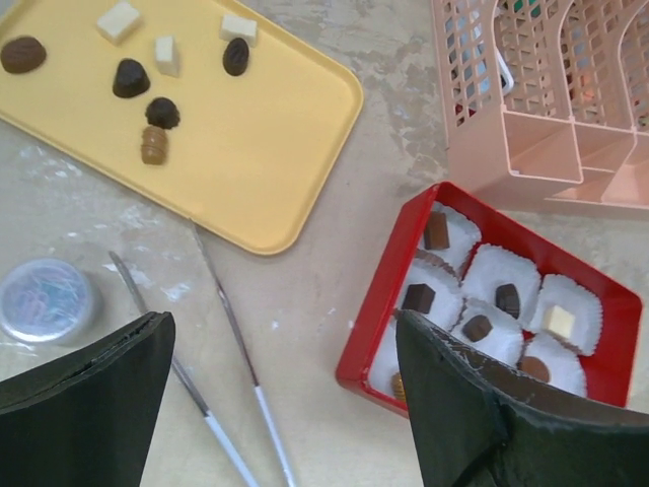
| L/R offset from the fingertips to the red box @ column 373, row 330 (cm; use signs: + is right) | +6.2 |
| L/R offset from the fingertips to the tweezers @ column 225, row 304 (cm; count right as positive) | -6.1 |
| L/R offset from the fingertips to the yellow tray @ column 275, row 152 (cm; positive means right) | -2.2 |
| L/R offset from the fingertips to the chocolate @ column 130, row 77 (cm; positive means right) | -14.5 |
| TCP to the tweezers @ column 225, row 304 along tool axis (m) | 0.134 |
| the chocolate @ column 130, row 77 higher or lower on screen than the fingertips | higher |
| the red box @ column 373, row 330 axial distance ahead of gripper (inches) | 4.2 |
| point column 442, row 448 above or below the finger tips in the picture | below |
